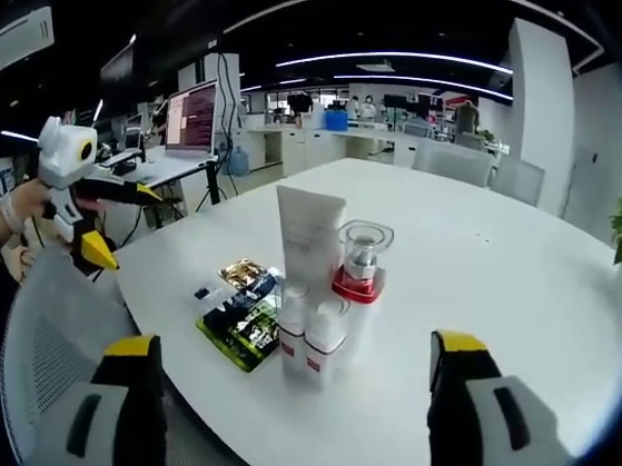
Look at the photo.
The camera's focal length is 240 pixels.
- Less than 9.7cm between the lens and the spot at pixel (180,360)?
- nope
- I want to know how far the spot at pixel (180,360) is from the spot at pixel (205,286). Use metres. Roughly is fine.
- 0.14m
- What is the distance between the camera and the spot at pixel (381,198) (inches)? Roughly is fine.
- 27in
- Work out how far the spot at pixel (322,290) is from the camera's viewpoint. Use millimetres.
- 177mm
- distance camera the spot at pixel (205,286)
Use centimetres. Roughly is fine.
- 34cm
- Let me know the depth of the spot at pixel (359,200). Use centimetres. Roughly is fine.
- 66cm
